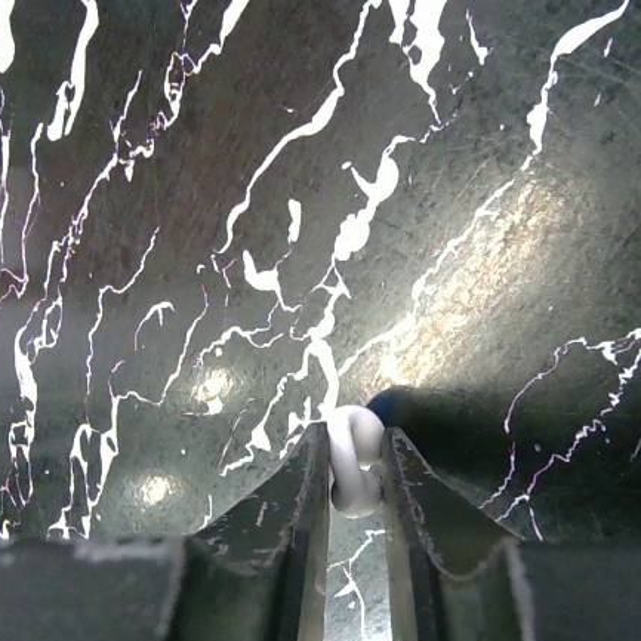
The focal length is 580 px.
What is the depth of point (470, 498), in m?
0.144
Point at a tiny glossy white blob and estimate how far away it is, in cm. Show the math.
Position in the image: (356, 430)
Opposite edges: (356, 406), (356, 517)
Size in the image = 517 - 406 = 111 px
Physical size: about 2.7 cm
Distance from the camera = focal length * physical size / size in the image = 580 * 2.7 / 111 = 14.1 cm
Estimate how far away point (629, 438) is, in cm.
12.1
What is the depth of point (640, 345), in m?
0.116
